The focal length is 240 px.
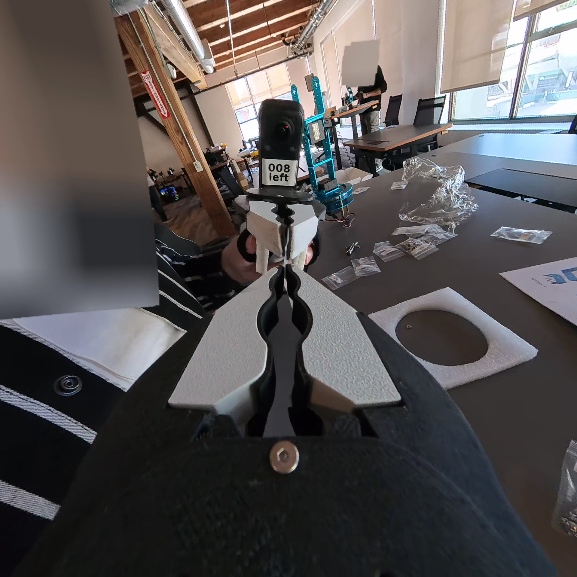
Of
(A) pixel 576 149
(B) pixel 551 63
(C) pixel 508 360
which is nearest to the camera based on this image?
(C) pixel 508 360

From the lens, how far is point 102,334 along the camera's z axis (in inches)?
7.92

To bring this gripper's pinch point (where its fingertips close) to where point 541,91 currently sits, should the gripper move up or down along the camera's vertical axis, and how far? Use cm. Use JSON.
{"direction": "up", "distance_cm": 241.9}

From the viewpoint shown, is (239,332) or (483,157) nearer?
(239,332)

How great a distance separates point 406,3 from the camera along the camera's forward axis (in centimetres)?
410.3

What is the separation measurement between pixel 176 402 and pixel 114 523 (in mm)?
25

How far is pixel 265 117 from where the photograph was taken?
0.765 ft

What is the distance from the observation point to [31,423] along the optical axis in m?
0.15

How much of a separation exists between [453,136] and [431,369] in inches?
207.54

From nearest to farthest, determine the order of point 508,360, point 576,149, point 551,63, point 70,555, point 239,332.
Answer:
point 70,555
point 239,332
point 508,360
point 576,149
point 551,63

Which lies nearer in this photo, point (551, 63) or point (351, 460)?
point (351, 460)

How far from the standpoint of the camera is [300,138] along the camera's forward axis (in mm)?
247

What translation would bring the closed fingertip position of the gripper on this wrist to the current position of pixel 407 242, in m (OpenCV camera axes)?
(0.223, -0.072, 0.296)

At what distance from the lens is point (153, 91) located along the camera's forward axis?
113.19 inches

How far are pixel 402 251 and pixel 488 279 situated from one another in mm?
139

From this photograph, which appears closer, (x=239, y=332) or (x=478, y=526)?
(x=478, y=526)

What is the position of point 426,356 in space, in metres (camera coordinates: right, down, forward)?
(0.153, 0.076, 0.269)

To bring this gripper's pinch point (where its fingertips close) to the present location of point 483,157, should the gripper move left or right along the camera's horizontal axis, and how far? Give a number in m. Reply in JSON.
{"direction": "right", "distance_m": 0.563}

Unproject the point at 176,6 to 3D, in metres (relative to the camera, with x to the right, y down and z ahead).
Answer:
(-1.472, -3.695, 3.175)

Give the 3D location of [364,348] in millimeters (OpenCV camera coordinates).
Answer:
(25, 20, 80)

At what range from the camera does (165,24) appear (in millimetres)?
3937

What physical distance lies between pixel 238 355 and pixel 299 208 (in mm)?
181

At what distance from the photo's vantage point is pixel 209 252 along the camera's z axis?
15.58 inches

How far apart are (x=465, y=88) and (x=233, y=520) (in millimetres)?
5436

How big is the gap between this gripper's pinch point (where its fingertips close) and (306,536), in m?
0.12

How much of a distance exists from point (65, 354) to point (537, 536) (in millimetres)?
338

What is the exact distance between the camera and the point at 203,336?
8.6 cm
